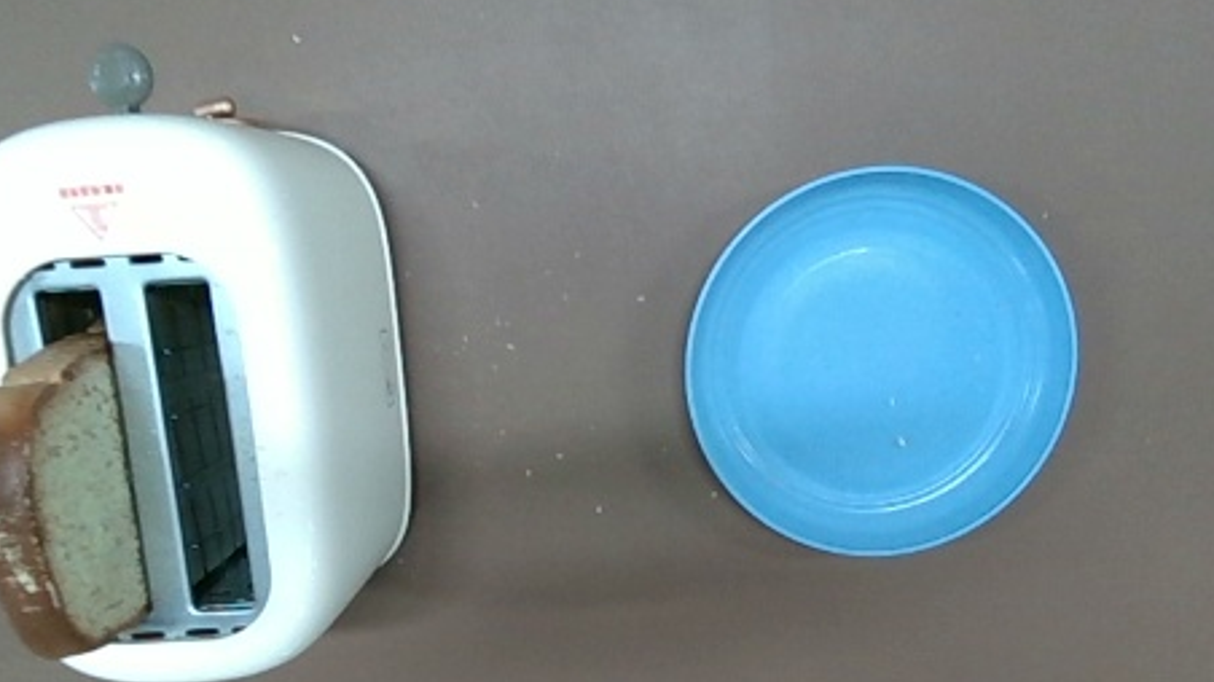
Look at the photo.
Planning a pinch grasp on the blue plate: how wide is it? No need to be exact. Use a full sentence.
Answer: The estimated width of the blue plate is 0.20 m.
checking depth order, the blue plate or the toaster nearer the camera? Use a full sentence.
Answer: Looking at the blue plate and the toaster, what sits nearer the lens is the toaster.
